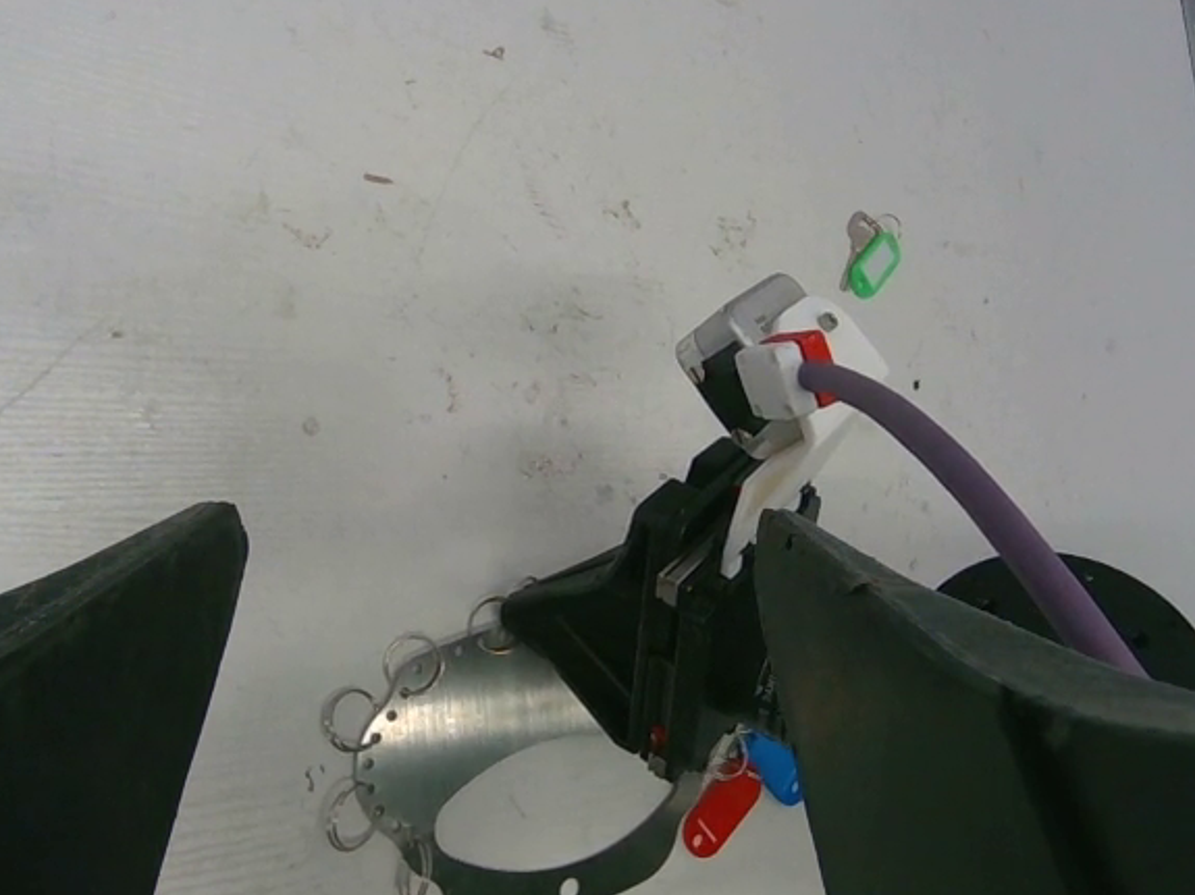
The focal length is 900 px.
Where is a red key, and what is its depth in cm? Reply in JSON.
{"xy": [730, 794], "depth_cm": 40.7}
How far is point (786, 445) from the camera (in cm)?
24.1
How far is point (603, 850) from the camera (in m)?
0.38
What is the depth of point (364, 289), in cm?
36.7
